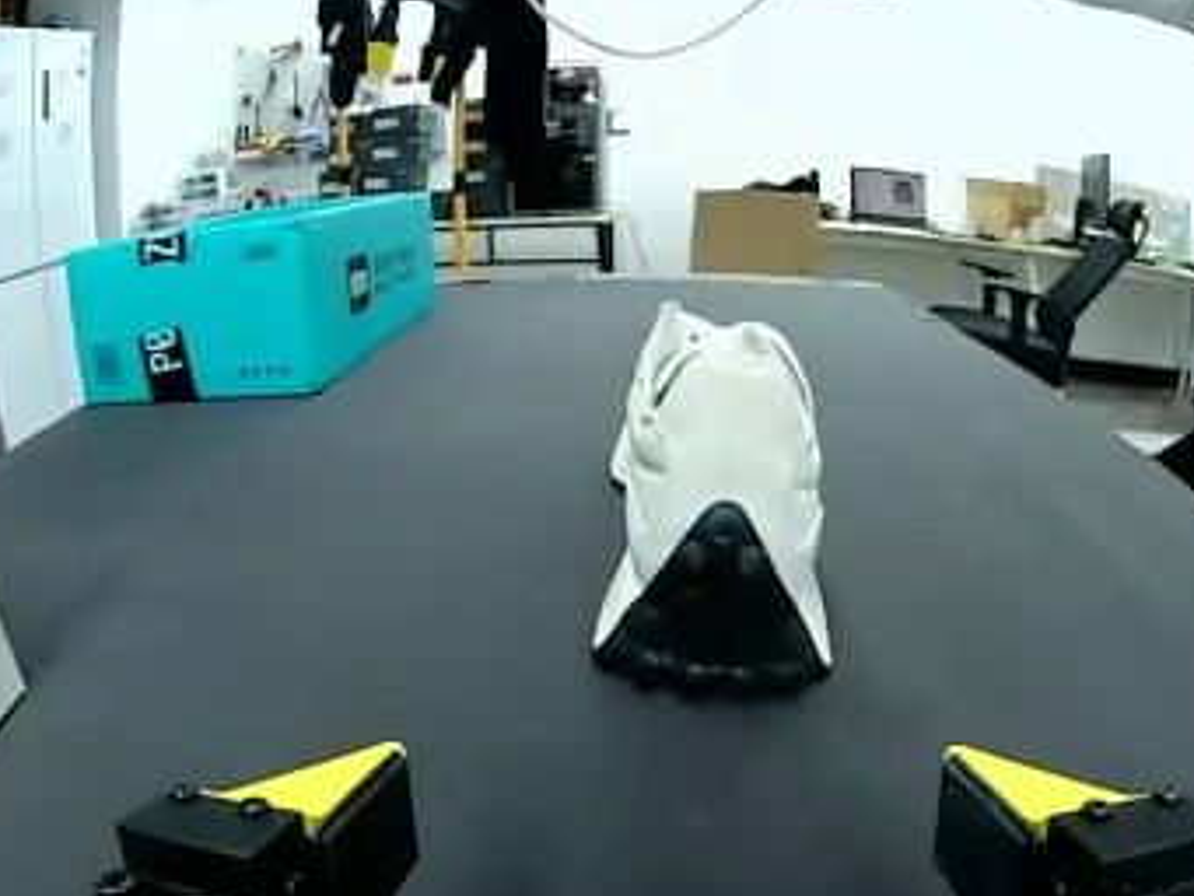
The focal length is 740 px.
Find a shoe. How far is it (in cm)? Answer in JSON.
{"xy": [712, 502], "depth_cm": 24.1}
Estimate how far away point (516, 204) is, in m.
2.766
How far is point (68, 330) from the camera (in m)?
2.392
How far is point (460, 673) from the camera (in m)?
0.273
